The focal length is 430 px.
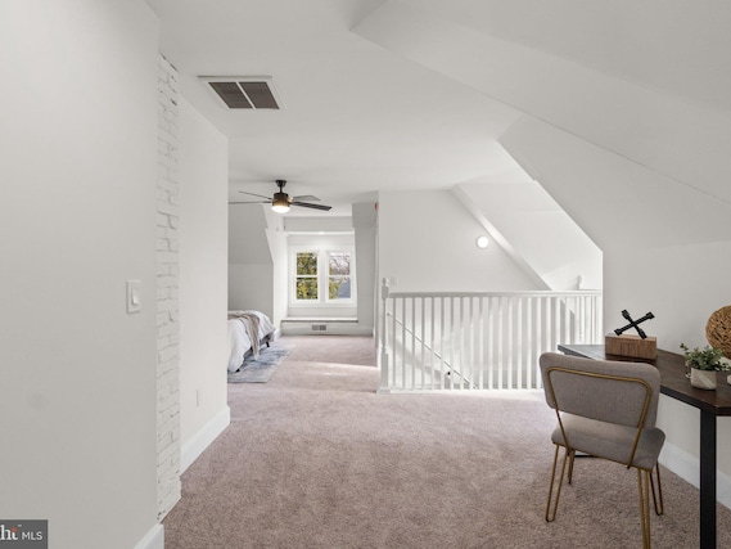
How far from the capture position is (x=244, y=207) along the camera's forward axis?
735cm

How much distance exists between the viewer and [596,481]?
2.62m

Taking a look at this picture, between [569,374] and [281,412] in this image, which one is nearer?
[569,374]

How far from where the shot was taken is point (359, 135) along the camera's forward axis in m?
3.69

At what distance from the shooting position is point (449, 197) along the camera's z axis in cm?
596

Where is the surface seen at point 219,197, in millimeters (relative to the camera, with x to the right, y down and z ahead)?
(-1149, -606, 3417)

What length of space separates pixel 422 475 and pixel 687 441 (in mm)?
1652

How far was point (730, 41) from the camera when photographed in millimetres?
1065

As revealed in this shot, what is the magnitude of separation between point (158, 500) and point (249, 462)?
2.48 ft

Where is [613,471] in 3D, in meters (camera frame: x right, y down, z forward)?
(1.58, 1.25, 2.74)

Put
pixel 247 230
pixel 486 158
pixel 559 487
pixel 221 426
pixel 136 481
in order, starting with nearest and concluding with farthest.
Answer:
1. pixel 136 481
2. pixel 559 487
3. pixel 221 426
4. pixel 486 158
5. pixel 247 230

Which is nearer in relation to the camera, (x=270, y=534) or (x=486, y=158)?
(x=270, y=534)

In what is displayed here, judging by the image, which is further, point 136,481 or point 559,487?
point 559,487

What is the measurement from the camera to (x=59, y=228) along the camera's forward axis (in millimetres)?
1346

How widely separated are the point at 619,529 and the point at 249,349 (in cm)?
509

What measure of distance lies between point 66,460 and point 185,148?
6.73 ft

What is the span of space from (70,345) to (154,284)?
0.60m

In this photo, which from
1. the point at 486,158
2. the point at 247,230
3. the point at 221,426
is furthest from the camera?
the point at 247,230

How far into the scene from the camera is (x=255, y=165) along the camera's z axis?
4720 mm

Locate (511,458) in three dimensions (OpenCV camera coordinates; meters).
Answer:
(1.01, 1.26, 2.97)

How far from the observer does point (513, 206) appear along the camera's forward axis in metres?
5.43

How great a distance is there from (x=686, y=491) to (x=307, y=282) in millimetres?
8047

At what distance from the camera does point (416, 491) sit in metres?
2.51
